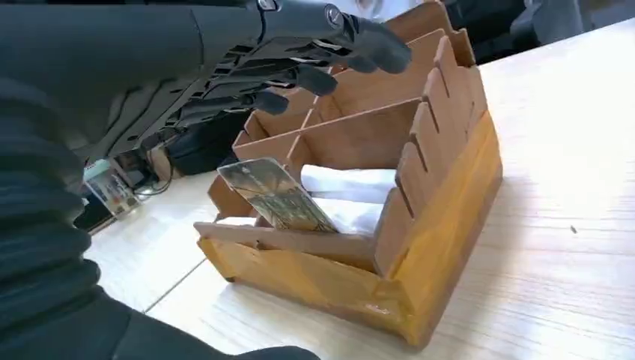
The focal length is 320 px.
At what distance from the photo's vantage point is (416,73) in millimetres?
209

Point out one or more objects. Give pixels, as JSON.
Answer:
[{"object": "card", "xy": [273, 195]}]
